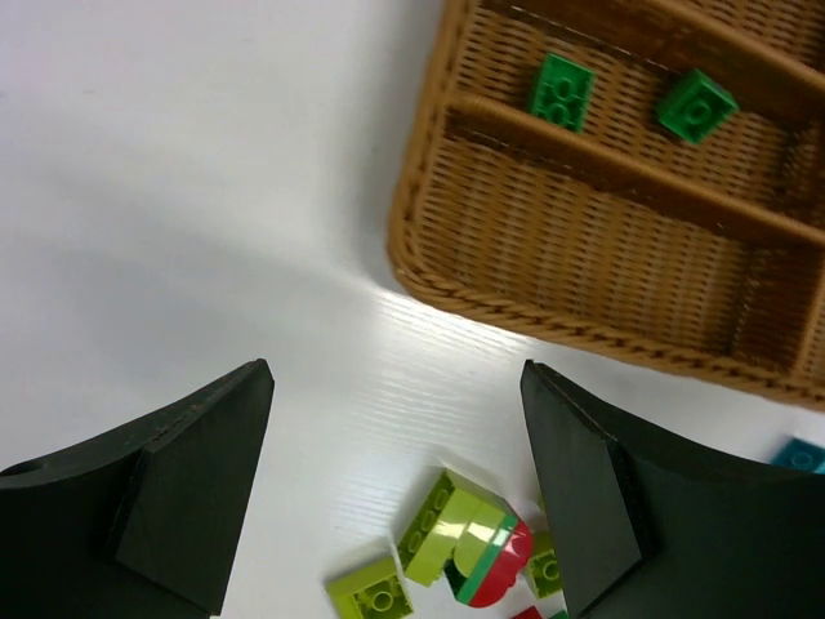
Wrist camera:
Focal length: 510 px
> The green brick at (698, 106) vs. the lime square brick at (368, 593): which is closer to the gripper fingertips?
the lime square brick
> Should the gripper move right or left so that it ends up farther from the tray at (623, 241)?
left
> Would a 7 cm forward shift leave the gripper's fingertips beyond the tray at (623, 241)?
no
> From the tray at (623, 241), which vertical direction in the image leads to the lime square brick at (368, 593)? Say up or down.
down
